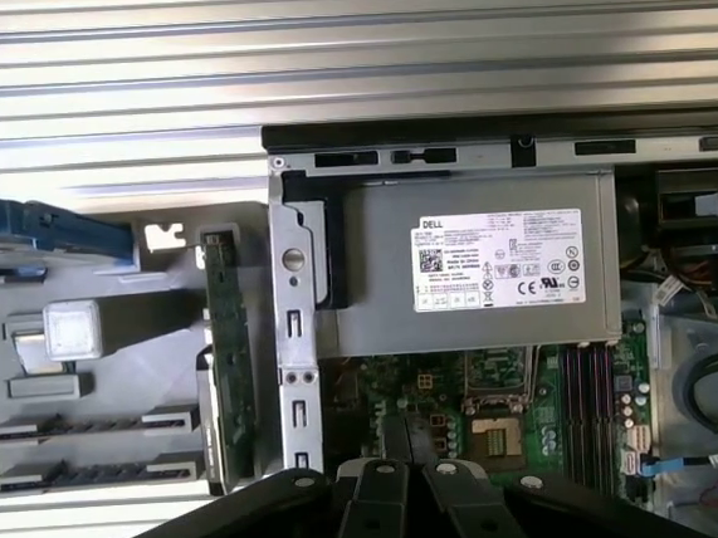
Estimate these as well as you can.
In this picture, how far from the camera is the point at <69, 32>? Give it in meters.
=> 0.383
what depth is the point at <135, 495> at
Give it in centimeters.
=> 37.8
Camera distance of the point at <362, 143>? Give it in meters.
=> 0.212
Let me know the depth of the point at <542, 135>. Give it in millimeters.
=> 211
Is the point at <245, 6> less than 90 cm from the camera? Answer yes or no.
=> Yes.
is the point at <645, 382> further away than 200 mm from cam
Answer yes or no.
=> Yes.
